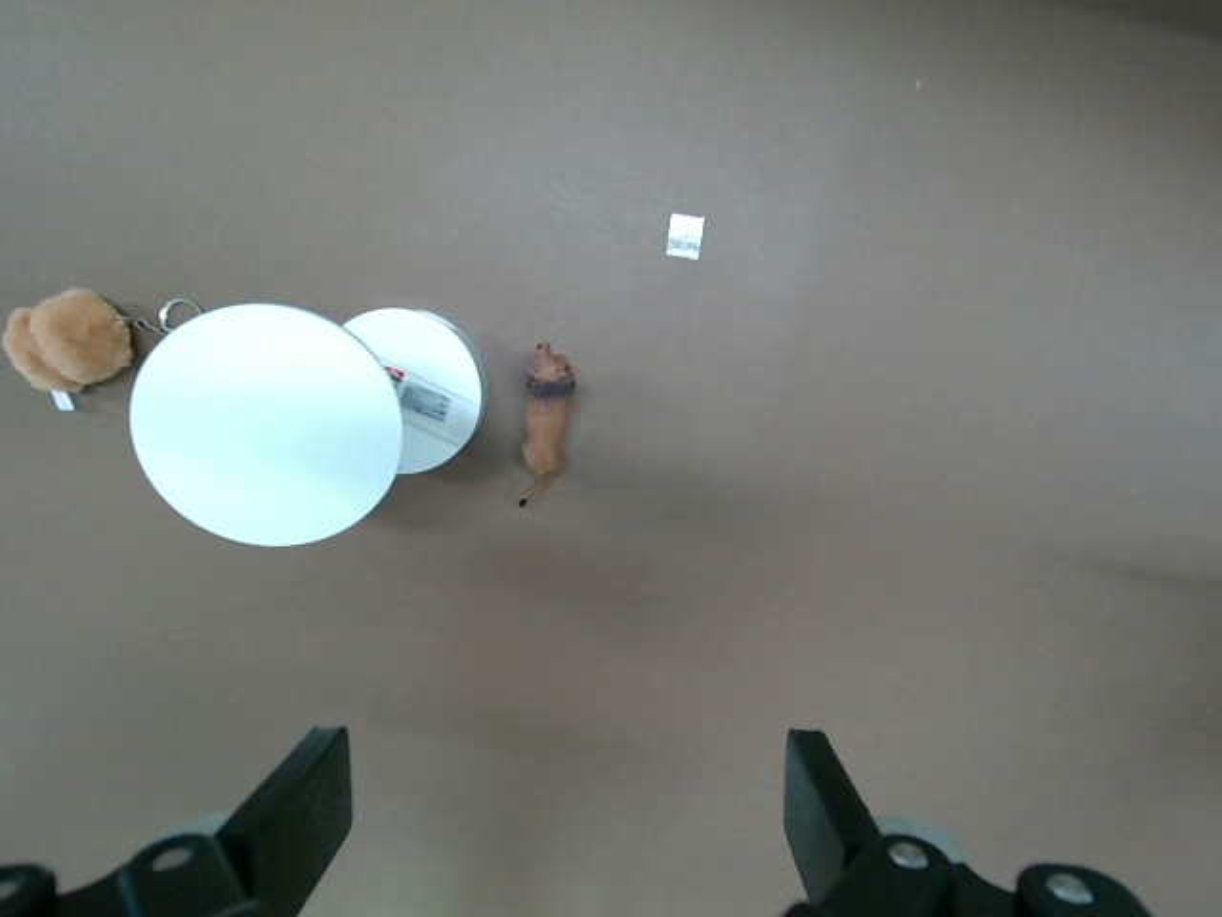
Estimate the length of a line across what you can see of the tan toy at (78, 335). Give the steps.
Actual size ≈ 7.7 cm
Edge pixels: (13, 365), (121, 316)
Apparent size = √((121 - 13)² + (365 - 316)²) = 119 px
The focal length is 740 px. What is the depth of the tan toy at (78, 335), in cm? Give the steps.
Distance from the camera = focal length × actual size / apparent size = 740 × 7.7 / 119 = 47.9 cm
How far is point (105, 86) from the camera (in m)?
0.50
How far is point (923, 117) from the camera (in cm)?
52.5
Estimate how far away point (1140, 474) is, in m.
0.59
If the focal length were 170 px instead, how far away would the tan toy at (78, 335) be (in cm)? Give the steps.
Distance from the camera = focal length × actual size / apparent size = 170 × 7.7 / 119 = 11.0 cm
